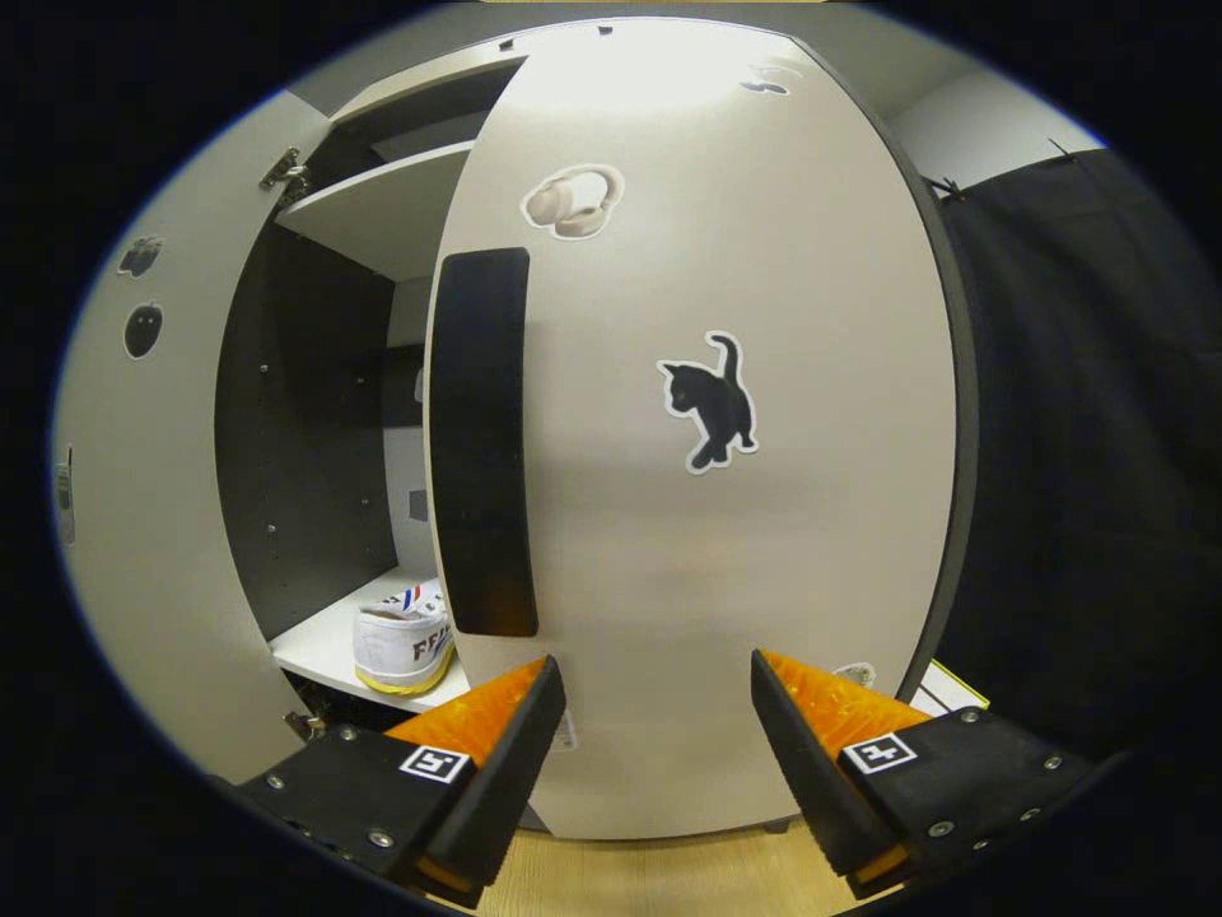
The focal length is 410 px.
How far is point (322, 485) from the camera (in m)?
0.399
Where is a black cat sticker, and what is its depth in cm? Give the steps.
Location: (710, 401)
Endpoints: (667, 412), (749, 392)
Size in the image = √((749 − 667)² + (412 − 392)²) = 84 px
Real size ≈ 3.5 cm
Depth = focal length × real size ÷ size in the image = 410 × 3.5 ÷ 84 = 17.1 cm
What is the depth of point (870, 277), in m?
0.154
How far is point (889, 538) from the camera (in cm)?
17.1
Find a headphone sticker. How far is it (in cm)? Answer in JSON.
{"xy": [572, 204], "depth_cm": 14.4}
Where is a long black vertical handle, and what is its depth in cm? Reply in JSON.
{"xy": [483, 440], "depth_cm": 12.0}
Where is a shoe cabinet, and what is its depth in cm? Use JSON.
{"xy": [322, 422], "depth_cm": 39.8}
